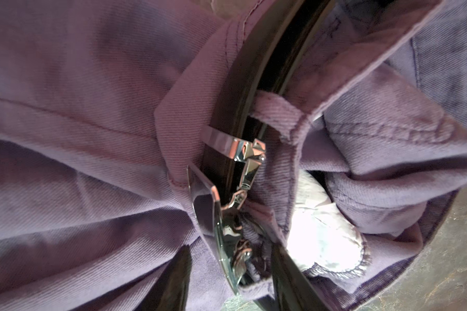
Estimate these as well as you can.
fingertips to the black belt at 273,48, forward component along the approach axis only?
About 0.020 meters, forward only.
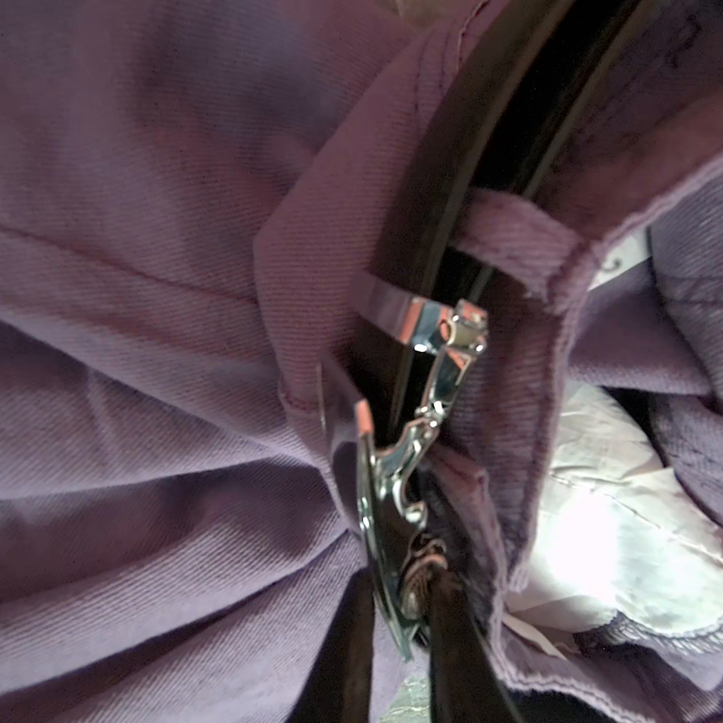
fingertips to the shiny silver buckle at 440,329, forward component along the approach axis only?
About 0.006 meters, forward only.
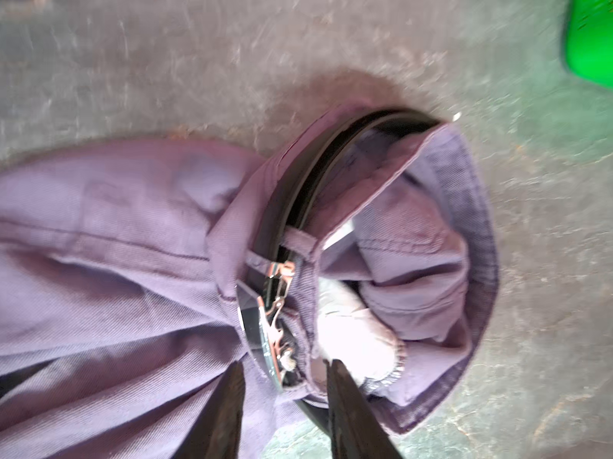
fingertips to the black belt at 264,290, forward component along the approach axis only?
About 0.061 meters, forward only.
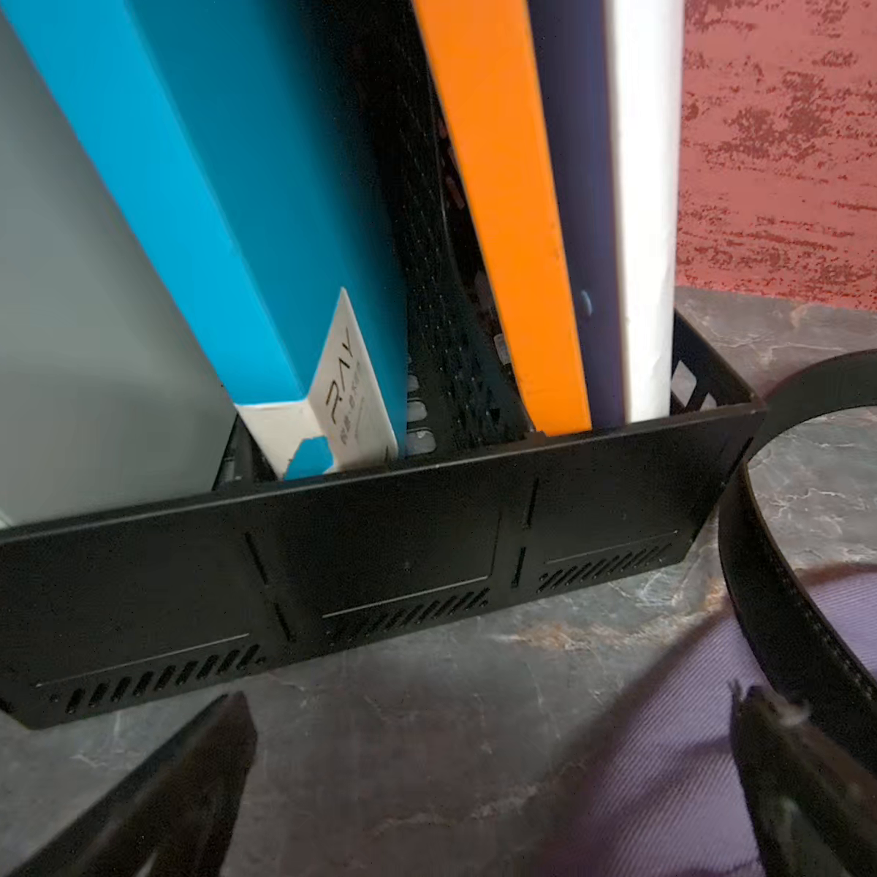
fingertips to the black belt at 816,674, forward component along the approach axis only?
About 0.052 meters, forward only.
